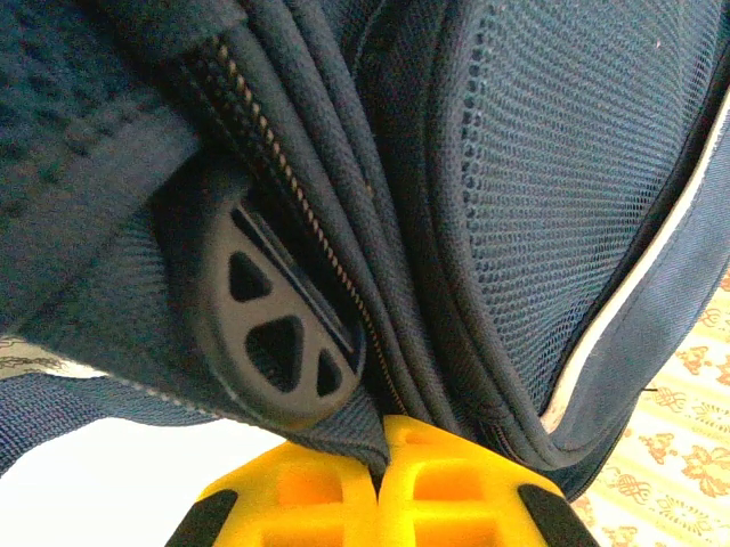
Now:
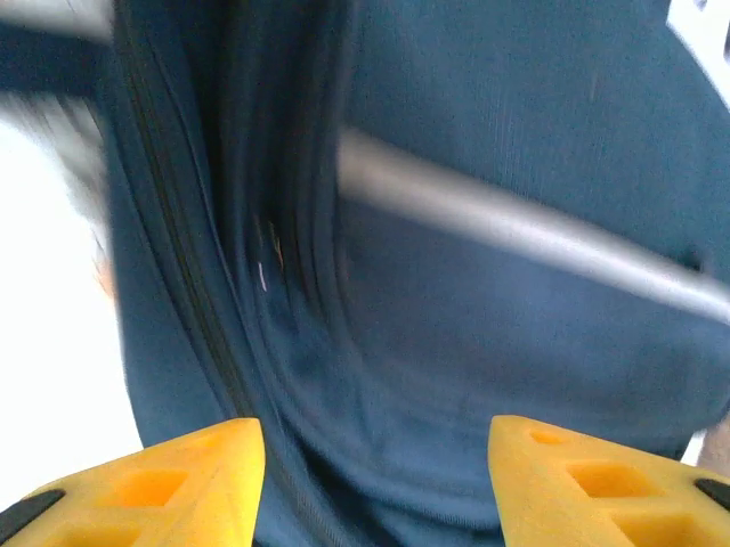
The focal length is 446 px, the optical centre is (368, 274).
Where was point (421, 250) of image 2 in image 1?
out of view
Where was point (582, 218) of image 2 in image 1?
out of view
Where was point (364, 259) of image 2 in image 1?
out of view
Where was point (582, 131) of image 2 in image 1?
out of view
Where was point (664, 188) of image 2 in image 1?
out of view
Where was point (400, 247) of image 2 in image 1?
out of view
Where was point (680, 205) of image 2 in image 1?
out of view
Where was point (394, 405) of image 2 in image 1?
out of view
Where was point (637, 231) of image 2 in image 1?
out of view
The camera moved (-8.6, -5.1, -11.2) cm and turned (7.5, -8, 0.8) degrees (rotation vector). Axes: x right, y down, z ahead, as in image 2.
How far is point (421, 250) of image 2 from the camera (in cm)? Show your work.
Same point in image 1: out of view, so can't triangulate
Depth by eye: about 16.7 cm
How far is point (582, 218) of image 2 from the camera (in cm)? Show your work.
Same point in image 1: out of view, so can't triangulate
Depth by eye: about 19.2 cm
